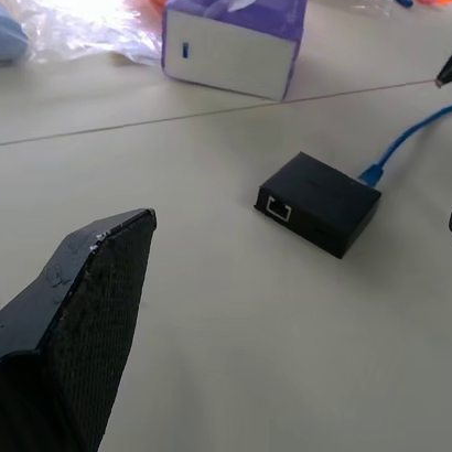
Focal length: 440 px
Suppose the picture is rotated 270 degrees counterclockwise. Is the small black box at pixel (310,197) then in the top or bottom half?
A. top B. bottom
B.
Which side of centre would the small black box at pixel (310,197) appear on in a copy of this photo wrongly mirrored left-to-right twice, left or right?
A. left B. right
B.
